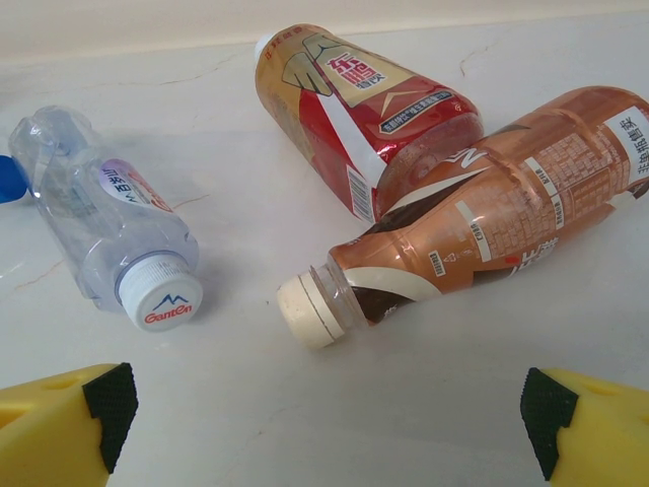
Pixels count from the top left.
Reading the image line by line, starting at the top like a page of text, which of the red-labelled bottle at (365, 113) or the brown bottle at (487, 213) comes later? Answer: the brown bottle
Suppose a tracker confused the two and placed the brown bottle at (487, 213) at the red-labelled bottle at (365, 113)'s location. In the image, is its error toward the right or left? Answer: left
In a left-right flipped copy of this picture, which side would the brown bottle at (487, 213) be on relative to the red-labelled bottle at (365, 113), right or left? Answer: left
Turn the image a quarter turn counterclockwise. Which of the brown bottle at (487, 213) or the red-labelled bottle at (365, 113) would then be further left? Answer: the red-labelled bottle
